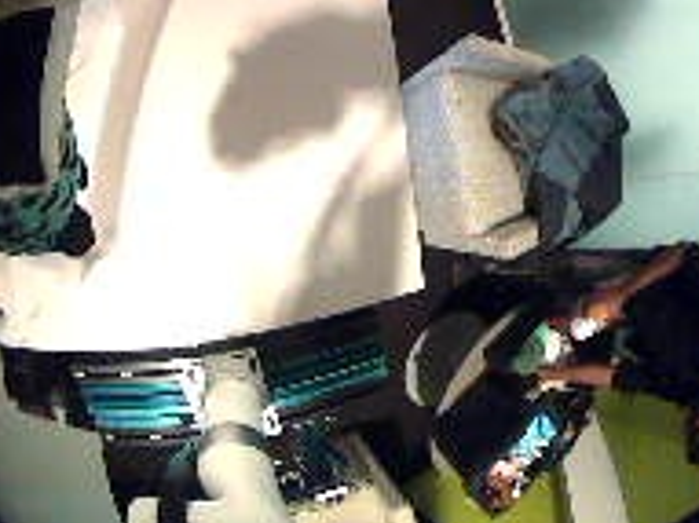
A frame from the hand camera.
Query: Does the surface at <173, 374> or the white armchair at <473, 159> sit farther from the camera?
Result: The white armchair at <473, 159>.
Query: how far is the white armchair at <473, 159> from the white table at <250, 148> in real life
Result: 85.3 cm.
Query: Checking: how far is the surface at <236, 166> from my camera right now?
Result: 37.1 cm.
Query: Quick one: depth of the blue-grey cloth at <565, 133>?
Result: 87.4 cm.
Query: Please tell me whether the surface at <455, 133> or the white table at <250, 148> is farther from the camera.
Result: The surface at <455, 133>.
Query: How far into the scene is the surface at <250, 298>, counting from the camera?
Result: 41.4 cm.
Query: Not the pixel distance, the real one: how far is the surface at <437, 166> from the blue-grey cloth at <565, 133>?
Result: 61.6 cm.
